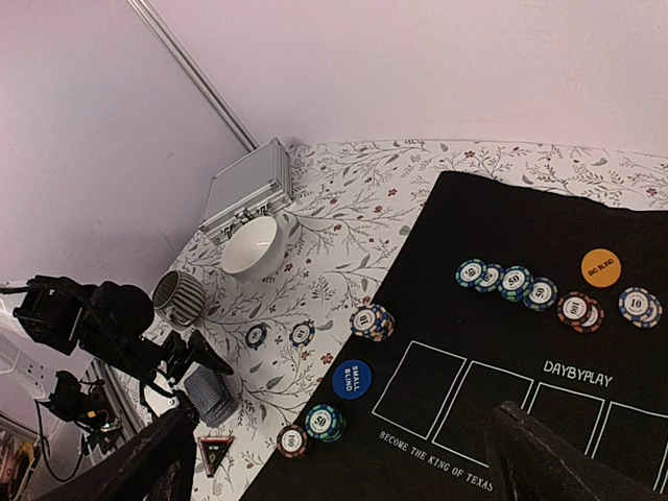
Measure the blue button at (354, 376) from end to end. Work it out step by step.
Real size ≈ 4.9 cm
Edges: (337, 394), (367, 364)
Size in pixels = √((367 - 337)² + (394 - 364)²) = 42 px
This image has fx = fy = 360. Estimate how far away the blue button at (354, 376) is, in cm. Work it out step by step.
Distance from the camera = focal length · real size / size in pixels = 360 · 4.9 / 42 = 42.0 cm
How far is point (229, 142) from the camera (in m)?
0.951
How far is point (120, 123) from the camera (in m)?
0.721
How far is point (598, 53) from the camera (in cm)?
31.3
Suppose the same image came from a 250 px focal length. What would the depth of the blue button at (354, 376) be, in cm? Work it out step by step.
Distance from the camera = focal length · real size / size in pixels = 250 · 4.9 / 42 = 29.2 cm
